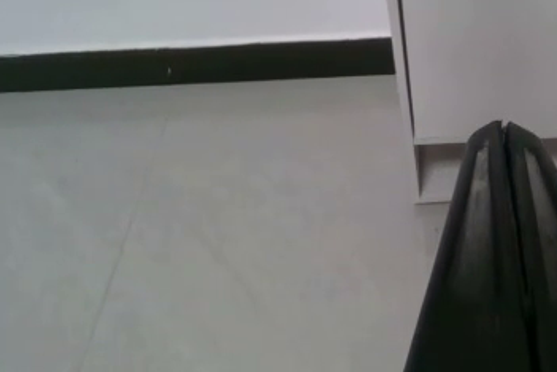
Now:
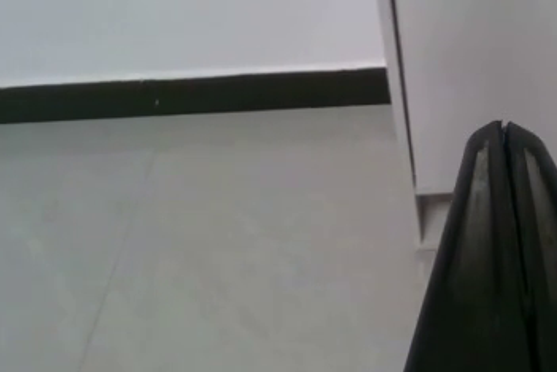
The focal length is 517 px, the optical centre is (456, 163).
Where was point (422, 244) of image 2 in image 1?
[421, 197]
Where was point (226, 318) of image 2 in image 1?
[239, 265]
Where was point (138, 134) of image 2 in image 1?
[153, 101]
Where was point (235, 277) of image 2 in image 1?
[247, 228]
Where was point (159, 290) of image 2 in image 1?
[176, 240]
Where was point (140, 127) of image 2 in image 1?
[154, 96]
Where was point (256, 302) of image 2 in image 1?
[267, 251]
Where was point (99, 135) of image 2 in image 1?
[115, 103]
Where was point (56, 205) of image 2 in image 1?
[76, 166]
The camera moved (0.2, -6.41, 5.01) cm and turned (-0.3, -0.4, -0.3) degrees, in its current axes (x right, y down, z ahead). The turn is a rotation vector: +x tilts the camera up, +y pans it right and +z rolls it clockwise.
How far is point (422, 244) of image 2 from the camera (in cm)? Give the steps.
Match in image 1: (421, 197)
Lens distortion: small
Without the rotation = (421, 197) rotated by (0.3, 0.4, 0.3) degrees = (424, 194)
Shift in y = 194 - 244 = -50 px
Pixels from centre = 194 - 163 = 31 px
Depth = (focal length * move down - pixels from centre * move ahead) / shift = (517 * (-6.41) - 31 * 5.01) / (-50) = (-3313.97 - 155.31) / (-50) = -3469.28 / (-50) = 69.4 cm
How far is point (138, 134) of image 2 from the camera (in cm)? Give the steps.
Match in image 1: (153, 101)
Lens distortion: small
Without the rotation = (153, 101) rotated by (0.3, 0.4, 0.3) degrees = (158, 97)
Shift in y = 97 - 134 = -37 px
Pixels from centre = 97 - 163 = -66 px
Depth = (focal length * move down - pixels from centre * move ahead) / shift = (517 * (-6.41) - (-66) * 5.01) / (-37) = (-3313.97 - (-330.66)) / (-37) = -2983.31 / (-37) = 80.6 cm
